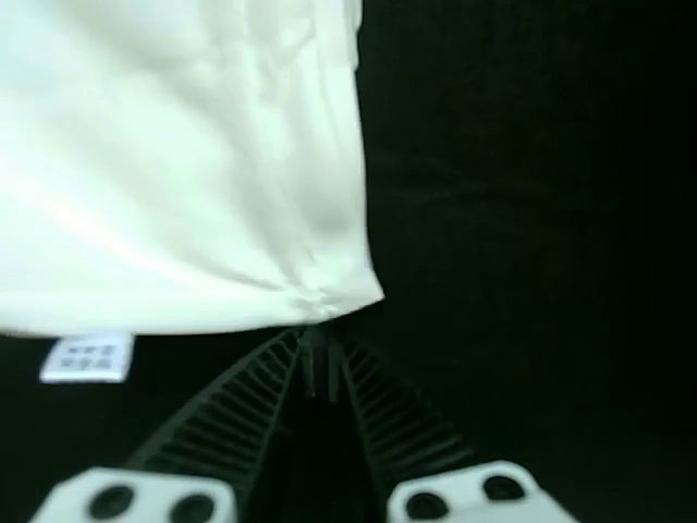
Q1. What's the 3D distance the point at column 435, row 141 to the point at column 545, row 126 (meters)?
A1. 0.028 meters

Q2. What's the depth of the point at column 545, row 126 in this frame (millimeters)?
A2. 125 millimeters

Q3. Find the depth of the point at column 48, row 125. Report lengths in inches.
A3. 4.7 inches

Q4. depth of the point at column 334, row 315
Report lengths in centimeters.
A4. 12.4 centimeters

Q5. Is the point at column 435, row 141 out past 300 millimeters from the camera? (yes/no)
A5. no

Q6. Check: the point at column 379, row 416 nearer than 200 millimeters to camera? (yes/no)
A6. yes

